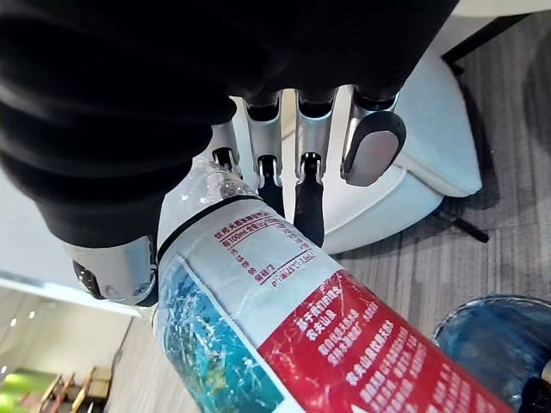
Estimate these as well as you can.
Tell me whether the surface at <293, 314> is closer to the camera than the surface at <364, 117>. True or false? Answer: true
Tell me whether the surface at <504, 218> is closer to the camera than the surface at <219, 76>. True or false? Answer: false
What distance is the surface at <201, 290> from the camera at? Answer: approximately 0.079 metres
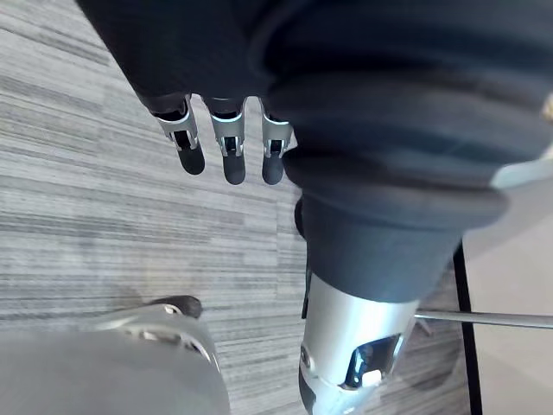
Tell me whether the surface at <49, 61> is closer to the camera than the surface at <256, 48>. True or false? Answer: false
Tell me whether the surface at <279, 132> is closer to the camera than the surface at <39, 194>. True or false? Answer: true
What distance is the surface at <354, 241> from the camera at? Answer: approximately 0.063 metres
